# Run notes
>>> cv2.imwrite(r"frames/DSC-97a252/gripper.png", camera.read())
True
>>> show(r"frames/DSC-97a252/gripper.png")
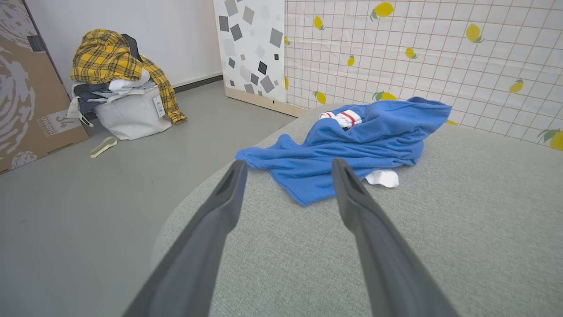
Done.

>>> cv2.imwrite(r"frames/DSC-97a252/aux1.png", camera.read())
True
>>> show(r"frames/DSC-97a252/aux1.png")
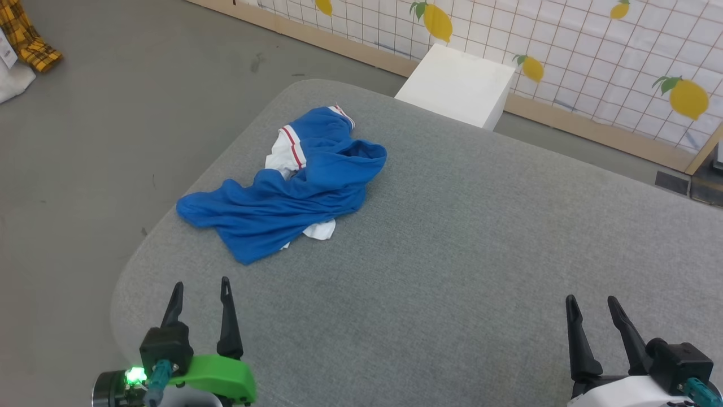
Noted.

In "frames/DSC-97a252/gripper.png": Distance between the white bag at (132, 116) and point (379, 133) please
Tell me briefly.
It comes to 1245 mm.
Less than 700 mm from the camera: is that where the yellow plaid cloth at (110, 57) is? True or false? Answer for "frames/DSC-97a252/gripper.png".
false
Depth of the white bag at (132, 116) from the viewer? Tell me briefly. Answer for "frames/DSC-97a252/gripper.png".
The camera is 1113 mm from the white bag at (132, 116).
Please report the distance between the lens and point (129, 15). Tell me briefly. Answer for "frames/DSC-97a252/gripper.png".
Roughly 1332 mm from the viewpoint.
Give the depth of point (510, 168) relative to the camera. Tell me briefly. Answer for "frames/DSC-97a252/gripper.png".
The camera is 295 mm from point (510, 168).
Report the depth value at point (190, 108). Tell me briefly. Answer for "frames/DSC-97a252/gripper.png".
Close to 1507 mm.
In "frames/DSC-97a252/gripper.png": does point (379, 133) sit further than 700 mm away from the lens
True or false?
false
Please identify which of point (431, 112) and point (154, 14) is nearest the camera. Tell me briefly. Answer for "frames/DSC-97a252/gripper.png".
Point (431, 112) sits closer.
